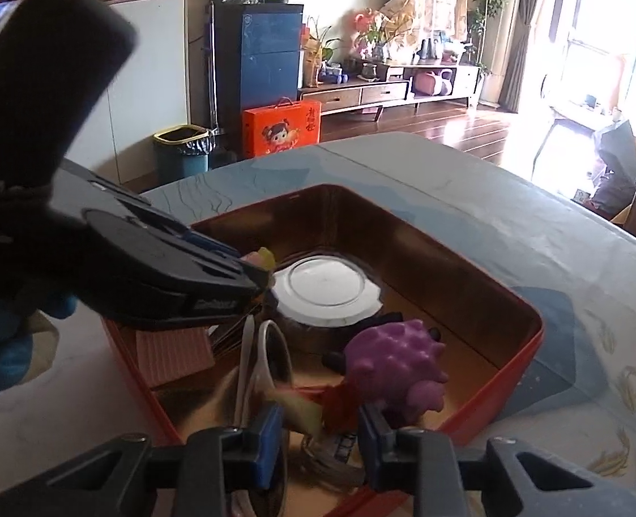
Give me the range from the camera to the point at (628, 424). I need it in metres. It's 0.214 m away.
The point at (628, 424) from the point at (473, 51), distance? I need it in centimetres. They're about 456.3 cm apart.
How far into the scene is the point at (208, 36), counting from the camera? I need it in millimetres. Roughly 1960 mm from the viewpoint.
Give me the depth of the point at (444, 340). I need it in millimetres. About 263 mm from the camera.
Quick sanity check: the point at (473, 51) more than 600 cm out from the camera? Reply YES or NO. NO
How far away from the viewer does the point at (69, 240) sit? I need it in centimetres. Looks like 10.4 cm.
